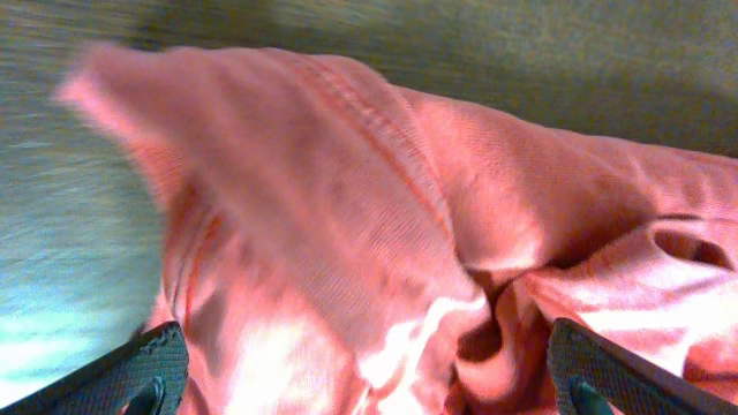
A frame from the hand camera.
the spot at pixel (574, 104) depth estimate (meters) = 0.129
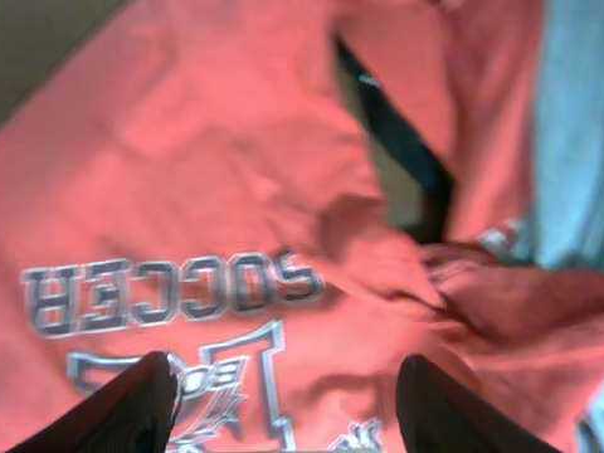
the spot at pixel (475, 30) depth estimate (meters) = 0.277
